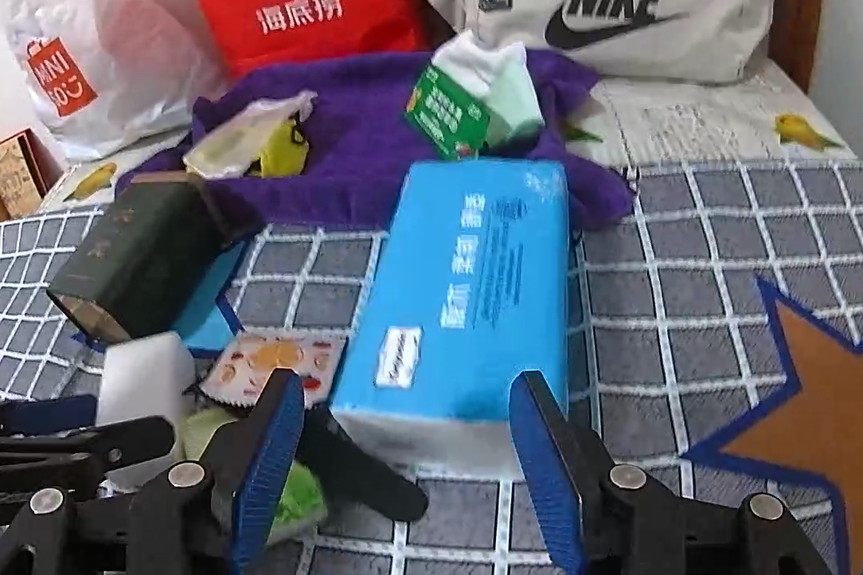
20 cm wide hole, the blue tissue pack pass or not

yep

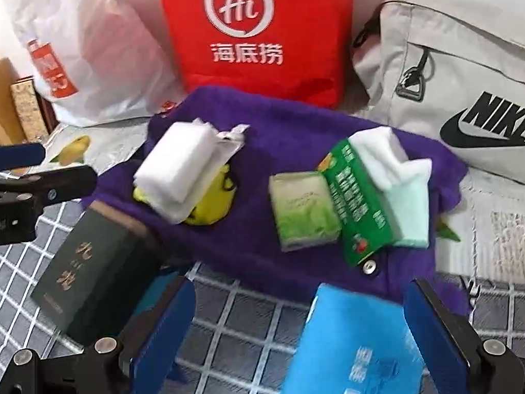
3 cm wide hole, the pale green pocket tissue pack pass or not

nope

